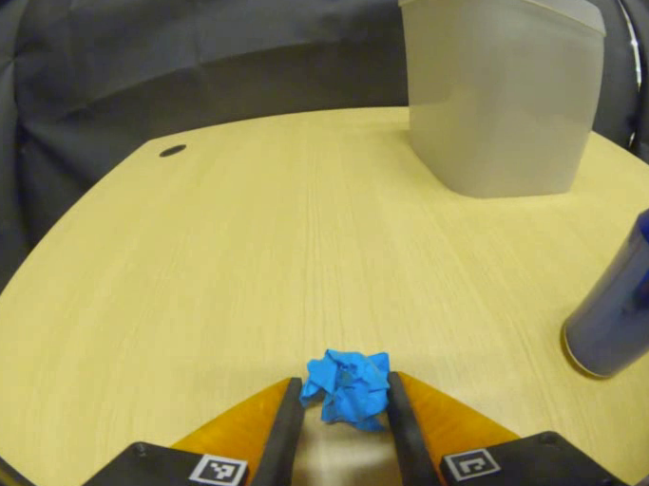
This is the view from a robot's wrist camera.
Input: From where this photo was taken, how far away is the point at <497, 309>?
Output: The point at <497, 309> sits 0.182 m from the camera.
Input: the crumpled paper near <348, 386> vs the point at <219, 345>, which is further away
Output: Of the crumpled paper near <348, 386> and the point at <219, 345>, the one farther from the camera is the point at <219, 345>.
Input: Now find how far the crumpled paper near <348, 386> is from the point at <410, 161>.
Output: The point at <410, 161> and the crumpled paper near <348, 386> are 0.342 m apart.
Input: What's farther from the viewpoint: the table near <185, 280> or the point at <109, 143>?
Output: Measured from the camera, the farther of the table near <185, 280> and the point at <109, 143> is the point at <109, 143>.
Input: Which is at a greater distance from the camera, the point at <460, 448> or the bin near <501, 90>?
Output: In terms of distance to the camera, between the point at <460, 448> and the bin near <501, 90> the larger belongs to the bin near <501, 90>.
